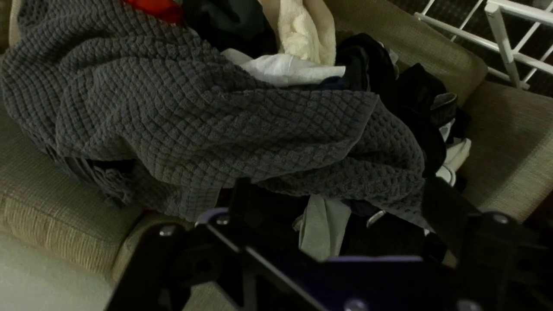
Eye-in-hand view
Query: Give the depth of the white drying rack at (501, 39) relative to the camera. [m] Number only.
Result: 0.589
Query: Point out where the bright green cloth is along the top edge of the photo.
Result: There is no bright green cloth there; the brightly coloured cloth at the top edge is red.
Query: The sofa at (56, 190) or the dark grey waffle-knit blanket at (207, 112), which one's closer?
Result: dark grey waffle-knit blanket
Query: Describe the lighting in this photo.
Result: The lighting is dim, leaving the dark items and the gripper in heavy shadow.
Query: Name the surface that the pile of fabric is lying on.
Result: A beige-brown upholstered sofa
